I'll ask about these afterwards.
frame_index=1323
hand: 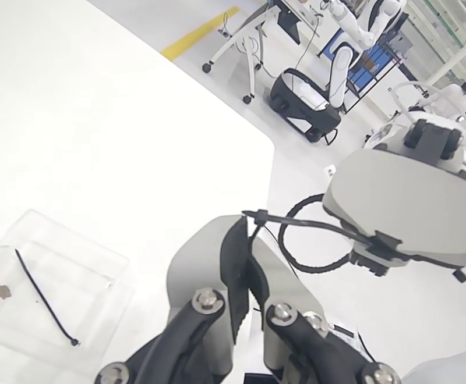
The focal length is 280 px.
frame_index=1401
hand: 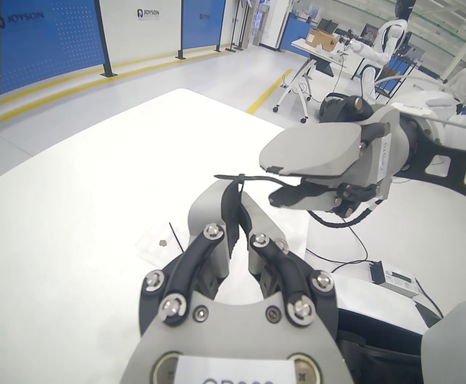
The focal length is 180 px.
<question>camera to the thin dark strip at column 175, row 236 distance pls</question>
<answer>0.30 m.</answer>
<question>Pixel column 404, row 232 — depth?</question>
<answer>1.46 m.</answer>
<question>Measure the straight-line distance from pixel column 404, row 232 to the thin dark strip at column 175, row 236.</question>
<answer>1.99 m.</answer>
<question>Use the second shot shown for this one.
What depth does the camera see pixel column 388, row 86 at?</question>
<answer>3.26 m.</answer>
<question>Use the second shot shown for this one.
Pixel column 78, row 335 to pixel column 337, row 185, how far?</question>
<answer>0.33 m.</answer>
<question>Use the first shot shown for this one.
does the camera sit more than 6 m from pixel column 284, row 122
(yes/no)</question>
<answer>No.</answer>
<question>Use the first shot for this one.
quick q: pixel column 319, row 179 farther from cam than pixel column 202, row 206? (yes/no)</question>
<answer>Yes.</answer>
